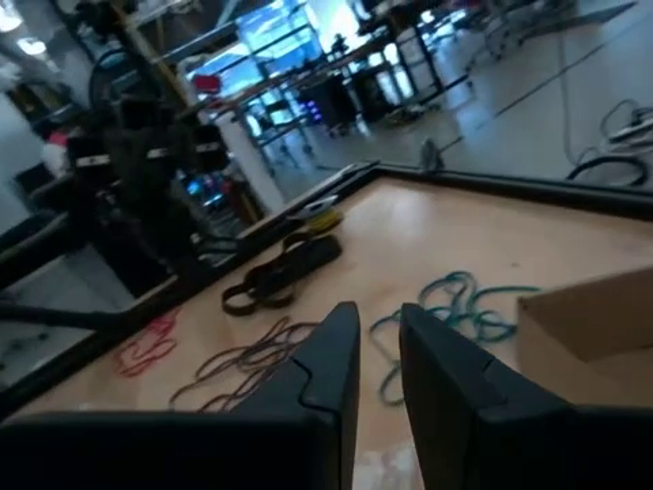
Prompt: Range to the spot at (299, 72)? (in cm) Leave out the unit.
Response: 447.0

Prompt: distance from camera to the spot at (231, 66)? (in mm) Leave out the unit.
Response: 4365

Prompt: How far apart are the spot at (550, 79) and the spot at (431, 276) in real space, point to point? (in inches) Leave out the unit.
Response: 138.0

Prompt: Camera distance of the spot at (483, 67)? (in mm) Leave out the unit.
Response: 4491

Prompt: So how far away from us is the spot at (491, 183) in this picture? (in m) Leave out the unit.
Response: 0.513

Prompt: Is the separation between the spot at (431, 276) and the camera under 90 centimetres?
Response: yes

